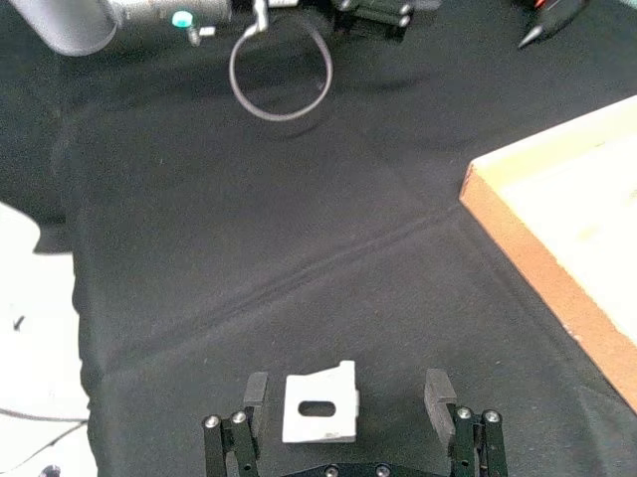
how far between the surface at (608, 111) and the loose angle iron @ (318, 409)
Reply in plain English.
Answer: Approximately 0.293 m.
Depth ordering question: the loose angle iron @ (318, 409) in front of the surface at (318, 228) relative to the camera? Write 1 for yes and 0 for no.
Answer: 1
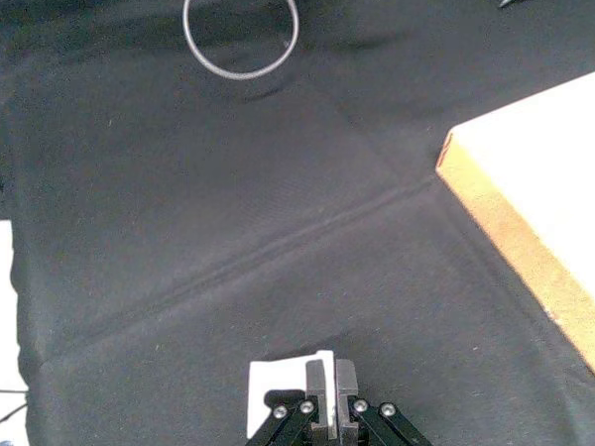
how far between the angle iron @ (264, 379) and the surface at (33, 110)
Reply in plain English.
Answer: Approximately 0.291 m.
